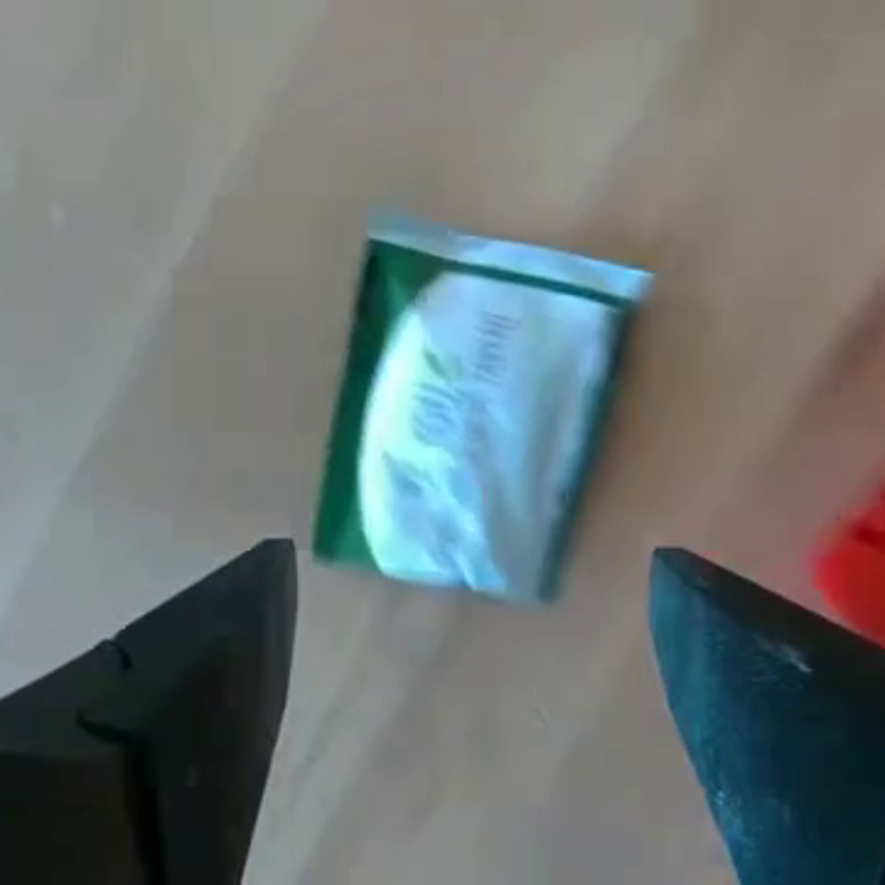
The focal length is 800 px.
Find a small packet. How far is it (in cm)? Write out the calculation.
Position in the image: (492, 318)
Opposite edges: (438, 585), (512, 244)
Size in the image = sqrt((512 - 438)^2 + (585 - 244)^2) = 349 px
Actual size ≈ 5.5 cm
Depth = focal length * actual size / size in the image = 800 * 5.5 / 349 = 12.6 cm
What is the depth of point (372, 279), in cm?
11.9
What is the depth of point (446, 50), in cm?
11.5
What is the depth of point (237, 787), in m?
0.087
